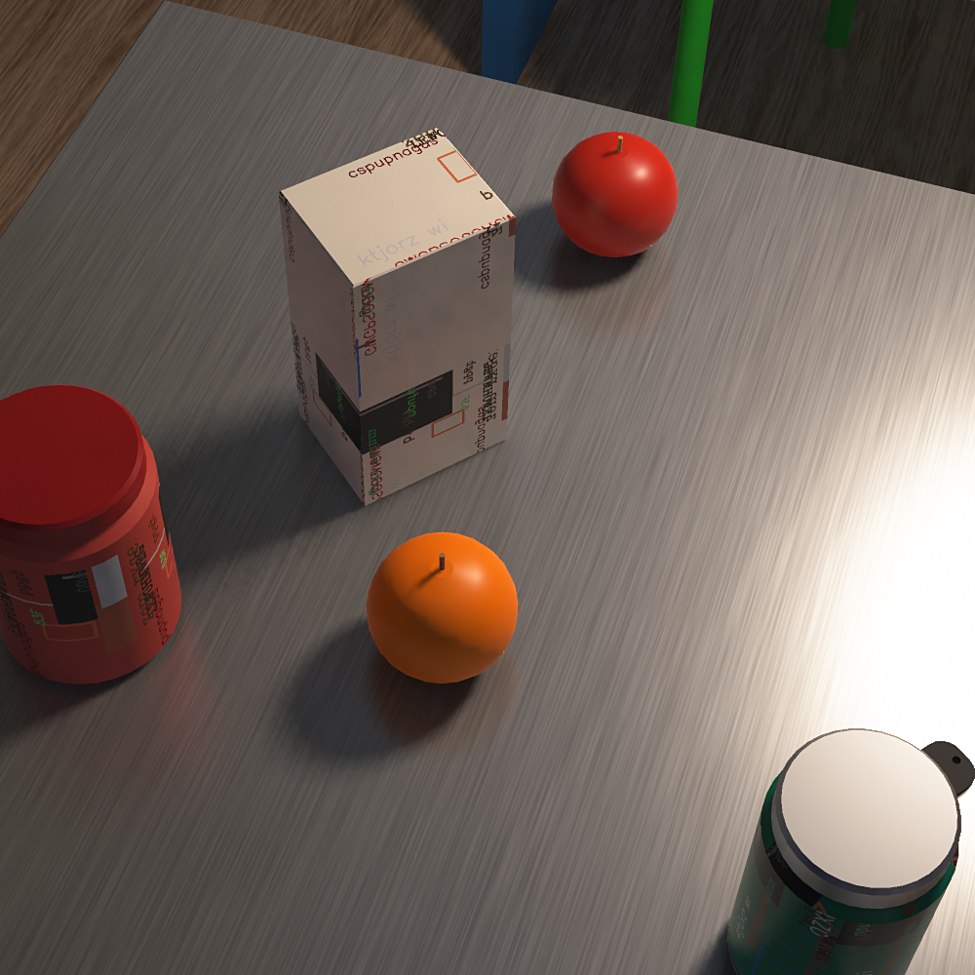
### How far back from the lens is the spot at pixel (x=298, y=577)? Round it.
About 92 centimetres.

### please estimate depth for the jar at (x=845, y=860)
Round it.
About 69 centimetres.

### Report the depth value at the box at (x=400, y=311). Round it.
About 85 centimetres.

